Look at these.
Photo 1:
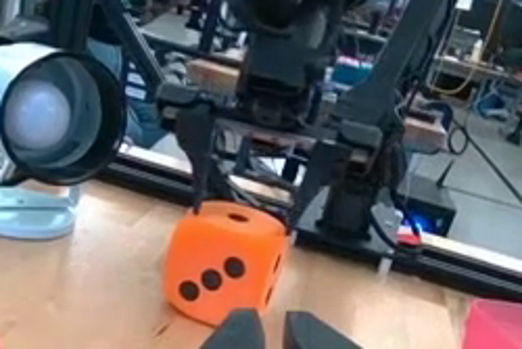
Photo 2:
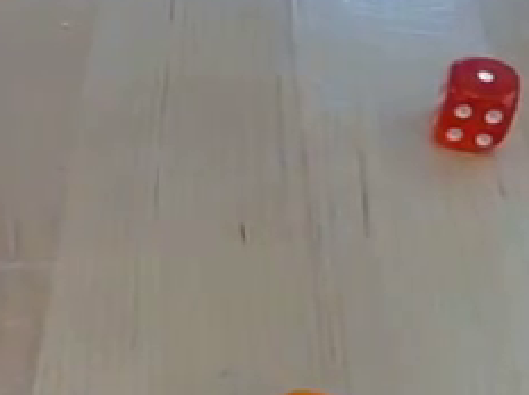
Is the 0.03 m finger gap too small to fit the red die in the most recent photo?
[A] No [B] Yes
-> A
